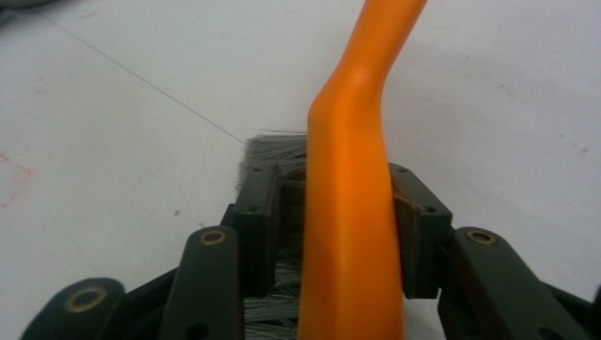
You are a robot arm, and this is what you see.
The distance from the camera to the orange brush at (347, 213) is seventy-nine millimetres.
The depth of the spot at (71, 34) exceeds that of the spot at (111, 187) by seventy-two millimetres.
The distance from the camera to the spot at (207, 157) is one hundred sixty millimetres.
